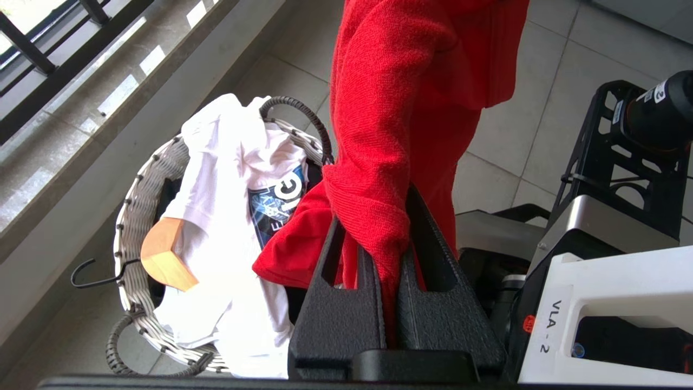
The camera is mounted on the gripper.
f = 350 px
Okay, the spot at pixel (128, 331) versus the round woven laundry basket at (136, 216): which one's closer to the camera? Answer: The round woven laundry basket at (136, 216)
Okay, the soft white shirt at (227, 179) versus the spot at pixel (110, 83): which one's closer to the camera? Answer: The soft white shirt at (227, 179)
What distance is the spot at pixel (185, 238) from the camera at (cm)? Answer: 53.9 centimetres
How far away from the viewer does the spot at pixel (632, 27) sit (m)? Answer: 1.299 metres
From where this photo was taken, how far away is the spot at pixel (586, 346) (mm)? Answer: 397 millimetres
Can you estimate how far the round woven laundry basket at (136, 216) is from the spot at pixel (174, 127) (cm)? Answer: 36.2 centimetres
